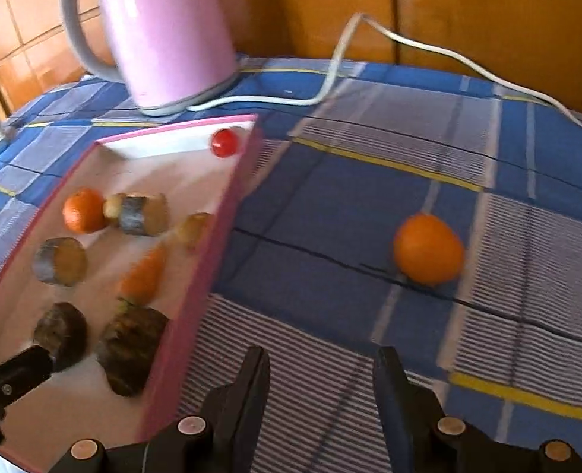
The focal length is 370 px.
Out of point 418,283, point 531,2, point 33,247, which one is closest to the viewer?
point 418,283

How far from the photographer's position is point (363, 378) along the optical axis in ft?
0.552

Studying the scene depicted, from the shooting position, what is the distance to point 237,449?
7.1cm

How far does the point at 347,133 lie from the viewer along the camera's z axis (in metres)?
0.319

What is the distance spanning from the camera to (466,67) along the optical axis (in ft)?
1.243

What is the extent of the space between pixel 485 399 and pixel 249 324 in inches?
5.21

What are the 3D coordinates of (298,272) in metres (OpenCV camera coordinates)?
(0.004, 0.022, 0.221)

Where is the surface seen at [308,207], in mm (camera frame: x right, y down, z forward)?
(12, -21, 260)

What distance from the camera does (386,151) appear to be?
0.973ft

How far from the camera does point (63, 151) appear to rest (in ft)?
1.436

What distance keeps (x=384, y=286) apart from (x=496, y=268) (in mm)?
75

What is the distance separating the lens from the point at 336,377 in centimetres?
17.1

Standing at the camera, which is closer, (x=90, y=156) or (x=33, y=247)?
(x=33, y=247)

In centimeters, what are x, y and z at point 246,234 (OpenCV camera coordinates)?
(-3.0, -0.1, 24.9)

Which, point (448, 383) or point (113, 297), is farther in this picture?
point (113, 297)

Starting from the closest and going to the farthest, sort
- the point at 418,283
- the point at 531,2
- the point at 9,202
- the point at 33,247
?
the point at 418,283
the point at 33,247
the point at 531,2
the point at 9,202

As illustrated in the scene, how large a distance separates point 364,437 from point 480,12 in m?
0.451

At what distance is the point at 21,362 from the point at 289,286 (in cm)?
15.6

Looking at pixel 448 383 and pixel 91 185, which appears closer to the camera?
pixel 448 383

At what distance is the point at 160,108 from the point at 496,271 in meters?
0.402

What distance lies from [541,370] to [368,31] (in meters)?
0.444

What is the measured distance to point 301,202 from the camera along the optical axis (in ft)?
0.866

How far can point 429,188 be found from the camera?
26.0cm
